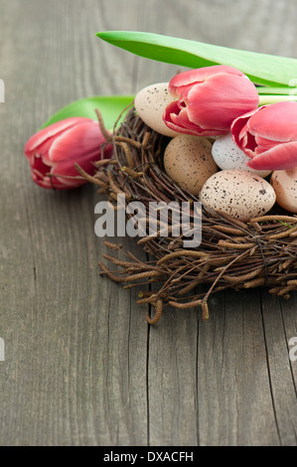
<question>The speckled egg near column 237, row 194 closer than 0.86 m to the lens? (yes/no)</question>
<answer>Yes.</answer>
<question>The tulip petal near column 198, row 77 closer than 0.9 m to the lens? (yes/no)</question>
<answer>Yes.</answer>
<question>The spot at pixel column 147, row 354 closer than 1 m to the lens? (yes/no)</question>
<answer>Yes.</answer>
<question>The pink tulip near column 209, row 100 closer than 1 m to the lens? (yes/no)</question>
<answer>Yes.</answer>
<question>The green leaf near column 90, row 106 closer than 0.5 m to the lens? (yes/no)</question>
<answer>No.</answer>
<question>The spot at pixel column 158, row 197 closer than 0.23 m to the lens? (yes/no)</question>
<answer>No.</answer>
<question>What distance separates the spot at pixel column 39, row 196 from the camera?</question>
<answer>It's roughly 0.67 m from the lens.</answer>
<question>Estimate the distance that separates the pink tulip near column 209, row 100 and the speckled egg near column 237, row 194.</question>
<answer>Estimated: 0.06 m.</answer>
